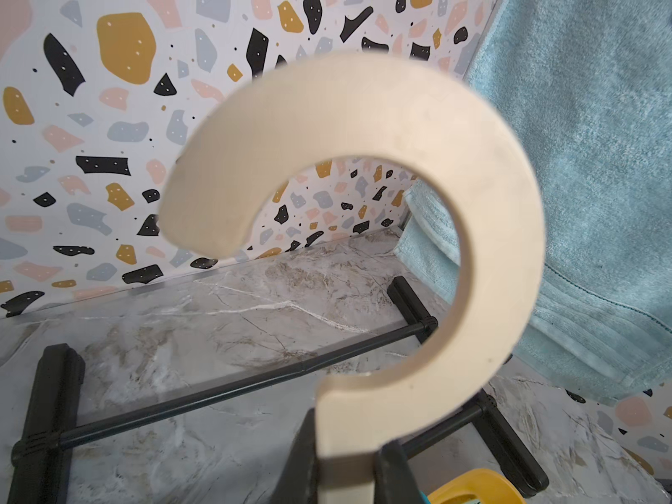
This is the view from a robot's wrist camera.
[INFO] farther one between the spot at pixel column 119, row 443 and the spot at pixel column 155, row 288: spot at pixel column 155, row 288
[INFO] distance from camera to the spot at pixel column 117, row 83 (m): 0.34
[INFO] the spot at pixel column 531, row 64 camera depth (m): 0.24
[INFO] depth reading for the spot at pixel column 653, row 97 (m): 0.19
[INFO] 3D dist the spot at pixel column 603, row 161 to the spot at pixel column 531, row 64 (m): 0.09
[INFO] the spot at pixel column 95, row 92 or the spot at pixel column 603, row 161 in front: spot at pixel column 603, row 161
